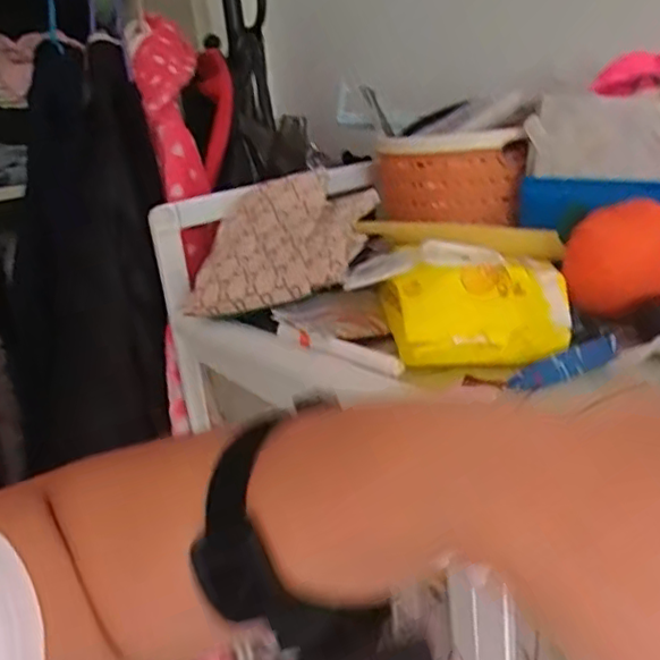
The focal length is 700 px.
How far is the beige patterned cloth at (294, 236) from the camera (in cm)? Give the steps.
Edge pixels: (185, 311), (376, 193)
True size ≈ 18.3 cm
Size in pixels = sqrt((376 - 185)^2 + (311 - 193)^2) = 225 px
Depth = focal length * true size / size in pixels = 700 * 18.3 / 225 = 56.9 cm
